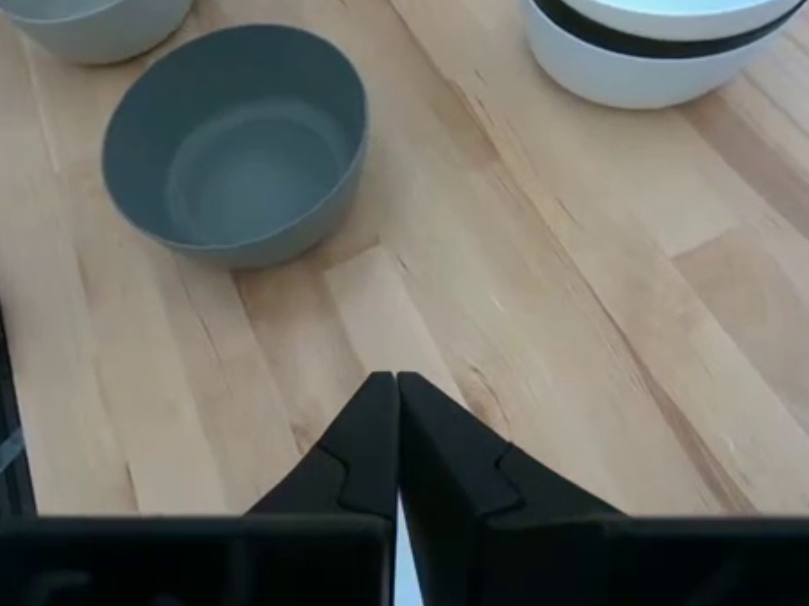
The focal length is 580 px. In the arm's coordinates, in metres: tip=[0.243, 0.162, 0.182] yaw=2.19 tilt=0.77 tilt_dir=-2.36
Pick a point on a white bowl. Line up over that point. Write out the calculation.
White bowl: pixel (614, 79)
Going straight down, the gripper lands at: (433, 482)
Offset right in the image: about 0.116 m
Offset up in the image: about 0.217 m
Image right, in the arm's axes = (cos(yaw), sin(yaw)) = (cos(2.19), sin(2.19)) = (-0.580, 0.814)
Image up, in the arm's axes = (-sin(yaw), cos(yaw)) = (-0.814, -0.580)
Move = offset right * image right + offset up * image up = 0.116 * (-0.580, 0.814) + 0.217 * (-0.814, -0.580) = (-0.244, -0.031) m
New position = tip + move = (0.243, 0.162) + (-0.244, -0.031) = (-0.001, 0.131) m
Distance to move = sqrt((-0.244)^2 + (-0.031)^2) = 0.246 m
Lined up to begin with (within 0.02 m)? 0.246 >= 0.02, so no
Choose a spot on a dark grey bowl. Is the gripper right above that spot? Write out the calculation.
Dark grey bowl: pixel (235, 143)
Going straight down, the gripper lands at: (433, 482)
Offset right in the image: about -0.122 m
Offset up in the image: about 0.223 m
Image right, in the arm's axes = (cos(yaw), sin(yaw)) = (cos(2.19), sin(2.19)) = (-0.580, 0.814)
Image up, in the arm's axes = (-sin(yaw), cos(yaw)) = (-0.814, -0.580)
Move = offset right * image right + offset up * image up = -0.122 * (-0.580, 0.814) + 0.223 * (-0.814, -0.580) = (-0.111, -0.229) m
New position = tip + move = (0.243, 0.162) + (-0.111, -0.229) = (0.132, -0.067) m
Distance to move = sqrt((-0.111)^2 + (-0.229)^2) = 0.254 m
Lined up (within 0.02 m)? 0.254 >= 0.02, so no
